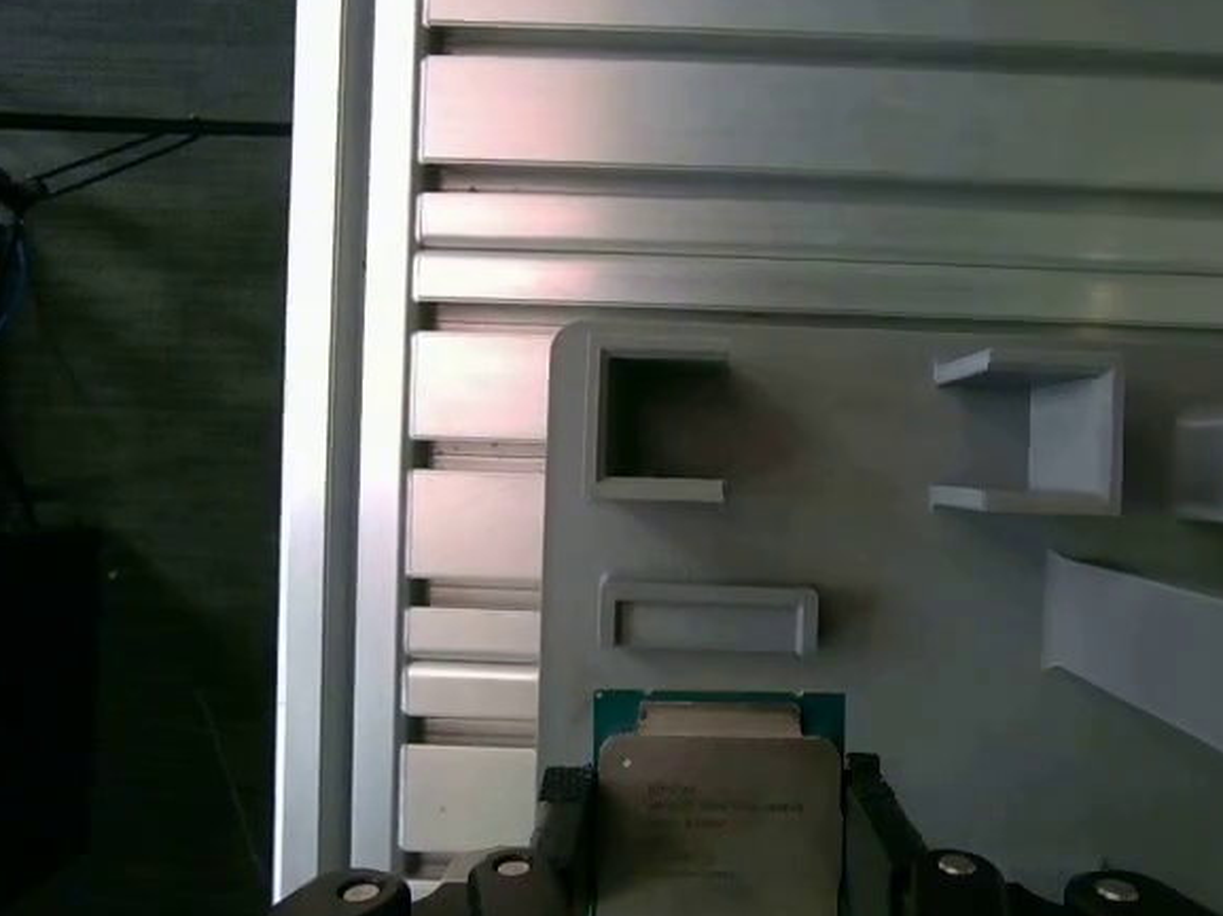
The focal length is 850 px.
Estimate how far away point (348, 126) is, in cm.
24.3
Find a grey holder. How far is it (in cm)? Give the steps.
Location: (1060, 469)
Edges: (1026, 514), (1029, 350)
Apparent size = sqrt((1029 - 1026)^2 + (514 - 350)^2) = 164 px
Physical size ≈ 3.8 cm
Depth = focal length * physical size / apparent size = 850 * 3.8 / 164 = 19.7 cm
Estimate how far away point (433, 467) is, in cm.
24.8
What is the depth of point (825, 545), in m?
0.235
